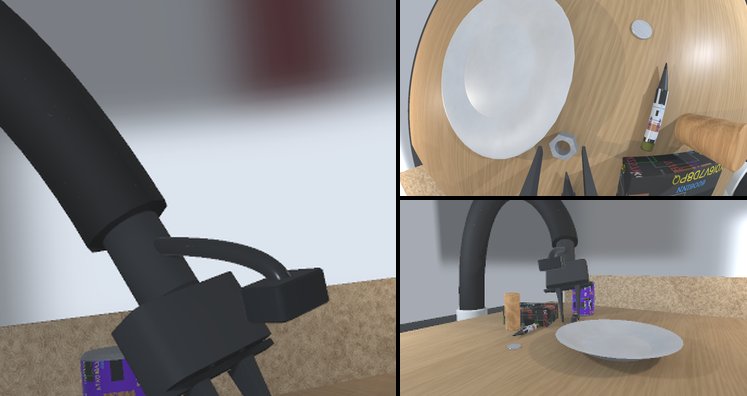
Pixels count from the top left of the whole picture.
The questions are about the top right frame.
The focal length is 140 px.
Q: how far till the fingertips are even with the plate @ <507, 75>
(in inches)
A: approximately 2.5 inches
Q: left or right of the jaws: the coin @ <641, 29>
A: right
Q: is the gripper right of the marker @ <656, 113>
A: nope
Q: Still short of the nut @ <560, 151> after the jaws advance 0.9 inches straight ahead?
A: nope
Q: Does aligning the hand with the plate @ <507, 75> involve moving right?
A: nope
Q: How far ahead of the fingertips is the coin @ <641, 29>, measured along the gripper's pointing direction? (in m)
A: approximately 0.064 metres
